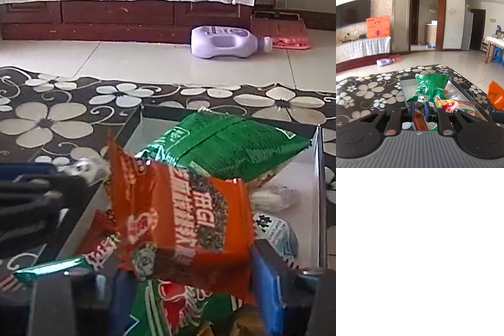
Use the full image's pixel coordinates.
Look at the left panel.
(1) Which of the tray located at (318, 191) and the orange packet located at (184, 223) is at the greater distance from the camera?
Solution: the tray
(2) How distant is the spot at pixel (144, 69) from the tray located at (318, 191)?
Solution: 145.7 cm
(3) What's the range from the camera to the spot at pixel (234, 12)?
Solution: 181.2 cm
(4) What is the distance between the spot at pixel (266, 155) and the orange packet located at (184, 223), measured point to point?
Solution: 21.4 cm
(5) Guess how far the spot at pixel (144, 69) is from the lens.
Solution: 173.3 cm
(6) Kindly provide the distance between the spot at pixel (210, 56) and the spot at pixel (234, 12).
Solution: 22.4 cm
